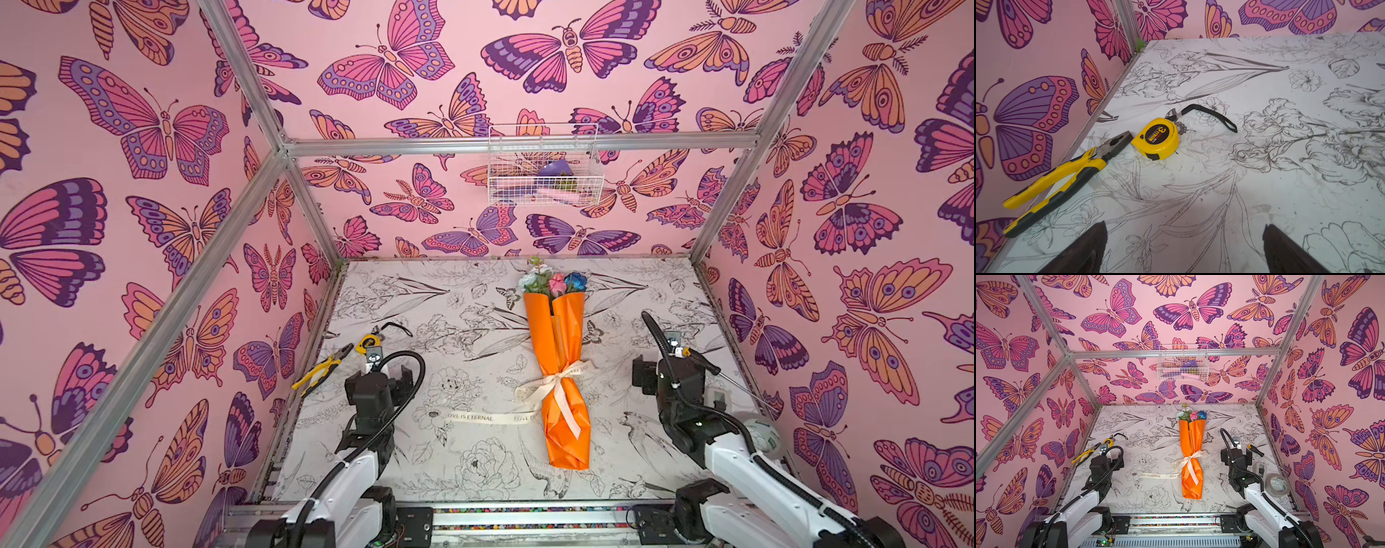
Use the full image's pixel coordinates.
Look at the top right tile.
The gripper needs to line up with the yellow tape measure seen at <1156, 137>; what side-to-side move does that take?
1.4 inches left
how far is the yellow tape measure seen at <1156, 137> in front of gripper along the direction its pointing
5.4 inches
